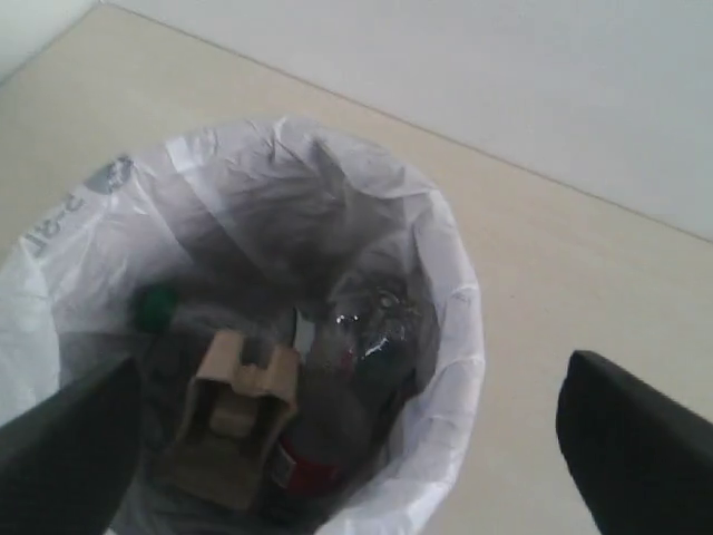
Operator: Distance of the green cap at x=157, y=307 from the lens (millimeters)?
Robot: 380 mm.
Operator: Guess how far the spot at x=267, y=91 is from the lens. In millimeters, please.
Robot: 653 mm.
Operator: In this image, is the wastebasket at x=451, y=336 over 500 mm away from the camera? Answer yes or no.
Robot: No.
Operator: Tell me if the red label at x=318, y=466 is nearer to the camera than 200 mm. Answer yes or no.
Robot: No.
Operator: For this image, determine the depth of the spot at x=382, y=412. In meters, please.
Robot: 0.386 m.
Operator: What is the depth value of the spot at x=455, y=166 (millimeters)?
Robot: 592 mm.
